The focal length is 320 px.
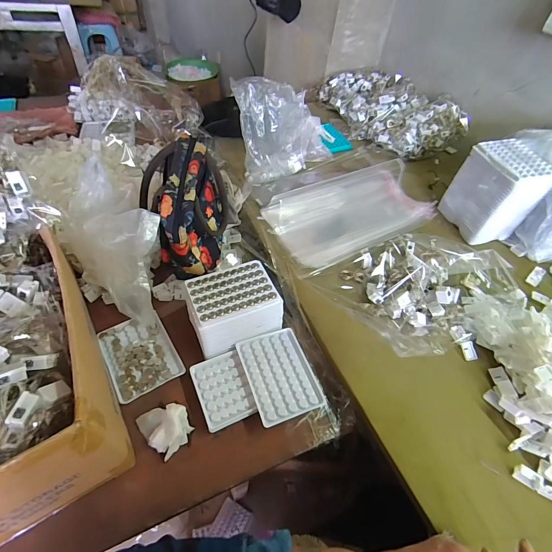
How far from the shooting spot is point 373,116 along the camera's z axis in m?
0.890

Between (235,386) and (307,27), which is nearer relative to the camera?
(235,386)

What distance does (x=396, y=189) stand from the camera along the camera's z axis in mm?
750

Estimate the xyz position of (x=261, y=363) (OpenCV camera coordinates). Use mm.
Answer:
(-22, 129, 476)

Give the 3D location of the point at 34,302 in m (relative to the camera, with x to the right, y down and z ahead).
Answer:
(-0.277, 0.030, 0.370)

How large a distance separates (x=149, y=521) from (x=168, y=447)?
75mm

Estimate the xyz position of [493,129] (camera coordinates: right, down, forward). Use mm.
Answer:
(553, -372, 820)

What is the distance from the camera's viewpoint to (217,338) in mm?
461

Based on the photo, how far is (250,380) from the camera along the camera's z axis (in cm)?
45.6

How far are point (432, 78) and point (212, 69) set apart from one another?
2.025 m

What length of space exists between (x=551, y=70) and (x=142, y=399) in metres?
0.997

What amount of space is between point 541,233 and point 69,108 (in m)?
1.172

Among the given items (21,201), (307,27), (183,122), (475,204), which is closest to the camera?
(21,201)

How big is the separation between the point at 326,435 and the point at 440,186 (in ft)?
2.148

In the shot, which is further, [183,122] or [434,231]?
[183,122]

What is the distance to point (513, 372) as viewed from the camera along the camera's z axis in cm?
45.9

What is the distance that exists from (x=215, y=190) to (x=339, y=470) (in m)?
0.925

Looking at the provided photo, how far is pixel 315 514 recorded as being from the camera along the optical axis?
96.8 cm

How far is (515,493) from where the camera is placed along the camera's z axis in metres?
0.381

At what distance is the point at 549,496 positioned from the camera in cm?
37.5

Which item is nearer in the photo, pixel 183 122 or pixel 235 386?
pixel 235 386

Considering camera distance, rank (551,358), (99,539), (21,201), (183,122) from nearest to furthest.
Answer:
(99,539) < (21,201) < (551,358) < (183,122)

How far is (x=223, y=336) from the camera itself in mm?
466
